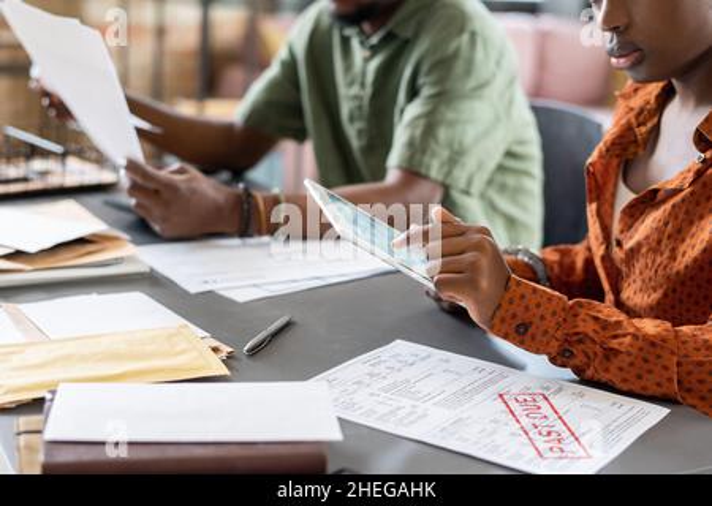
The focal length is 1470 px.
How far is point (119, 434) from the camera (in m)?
1.187
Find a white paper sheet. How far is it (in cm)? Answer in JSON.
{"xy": [486, 410], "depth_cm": 133.1}
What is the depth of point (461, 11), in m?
2.169
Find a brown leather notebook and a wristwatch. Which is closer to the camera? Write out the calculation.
Brown leather notebook: at (184, 456), depth: about 116.8 cm
Wristwatch: at (530, 263), depth: about 171.3 cm
Comparison: 116.8 < 171.3
Answer: brown leather notebook
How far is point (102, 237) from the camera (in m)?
1.787
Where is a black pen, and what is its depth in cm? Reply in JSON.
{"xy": [266, 336], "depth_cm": 149.4}
